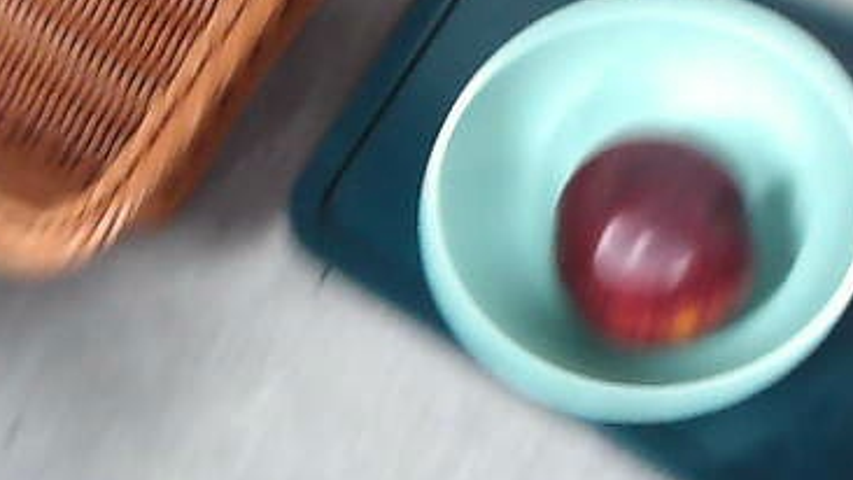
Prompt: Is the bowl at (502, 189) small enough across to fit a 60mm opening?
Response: no

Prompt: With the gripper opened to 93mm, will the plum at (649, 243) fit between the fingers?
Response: yes

